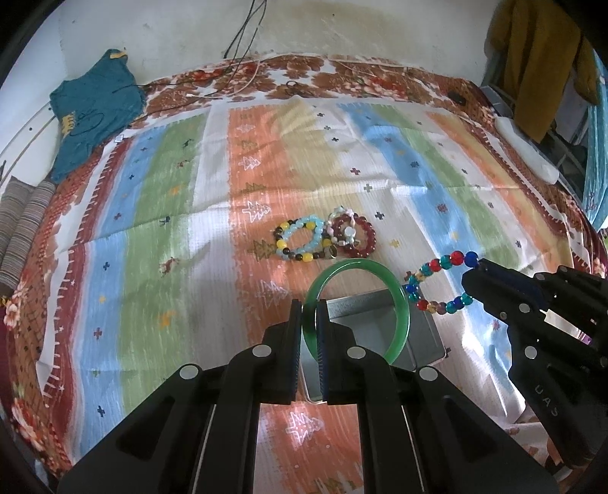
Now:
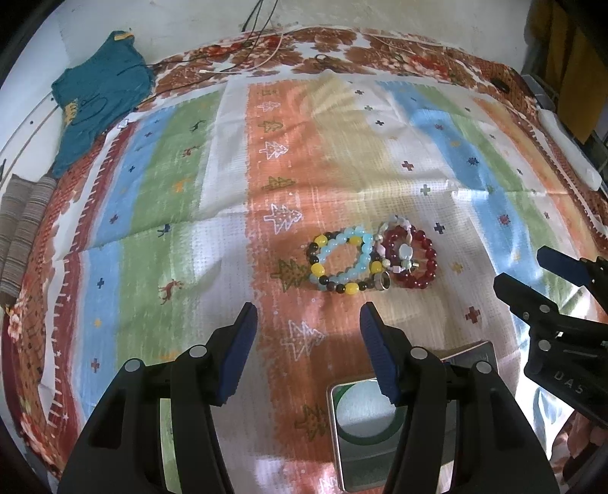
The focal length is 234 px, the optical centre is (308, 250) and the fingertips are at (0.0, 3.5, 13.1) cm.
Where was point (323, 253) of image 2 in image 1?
[286, 234]
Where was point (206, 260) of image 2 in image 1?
[198, 241]
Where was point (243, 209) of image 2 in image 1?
[226, 204]
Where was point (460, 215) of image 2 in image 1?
[398, 205]
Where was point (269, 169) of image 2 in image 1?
[246, 177]
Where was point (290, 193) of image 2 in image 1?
[261, 193]
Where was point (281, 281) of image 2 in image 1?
[255, 254]
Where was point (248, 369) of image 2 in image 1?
[230, 316]
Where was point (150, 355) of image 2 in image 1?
[151, 318]
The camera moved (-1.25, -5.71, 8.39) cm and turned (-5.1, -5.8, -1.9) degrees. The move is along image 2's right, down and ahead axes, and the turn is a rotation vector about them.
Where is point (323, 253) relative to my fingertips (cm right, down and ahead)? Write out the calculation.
In image 1: (286, 234)
Lens distortion: small
Corrected for the turn = (286, 234) rotated by (5.1, 5.8, 1.9) degrees = (311, 213)
Parallax in y = 213 − 253 = -40 px
Pixels from centre = 213 − 250 = -37 px
Depth = (focal length × move down − pixels from centre × move ahead) ÷ parallax = (234 × (-5.71) − (-37) × 8.39) ÷ (-40) = (-1336.14 − (-310.43)) ÷ (-40) = -1025.71 ÷ (-40) = 25.6 cm
Right of the camera = (x − centre x) × depth ÷ focal length = (323 − 308) × 25.6 ÷ 234 = 1.6 cm
Down from the camera = (y − centre y) × depth ÷ focal length = (253 − 250) × 25.6 ÷ 234 = 0.3 cm
Offset = (right, down, depth) − fingertips = (1.6, 0.3, 25.6) − (0.0, 3.5, 13.1) = (1.6, -3.2, 12.5) cm
Between the fingers? no
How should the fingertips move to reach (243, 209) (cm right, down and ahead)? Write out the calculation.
In image 1: (226, 204)
Lens distortion: small
Corrected for the turn = (226, 204) rotated by (5.1, 5.8, 1.9) degrees = (252, 181)
Parallax in y = 181 − 209 = -28 px
Pixels from centre = 181 − 250 = -69 px
Depth = (focal length × move down − pixels from centre × move ahead) ÷ parallax = (234 × (-5.71) − (-69) × 8.39) ÷ (-28) = (-1336.14 − (-578.91)) ÷ (-28) = -757.23 ÷ (-28) = 27.0 cm
Right of the camera ≈ -7.8 cm
Down from the camera ≈ -5.0 cm
Offset = (right, down, depth) − fingertips = (-7.8, -5.0, 27.0) − (0.0, 3.5, 13.1) = (-7.8, -8.5, 13.9) cm
Between the fingers? no
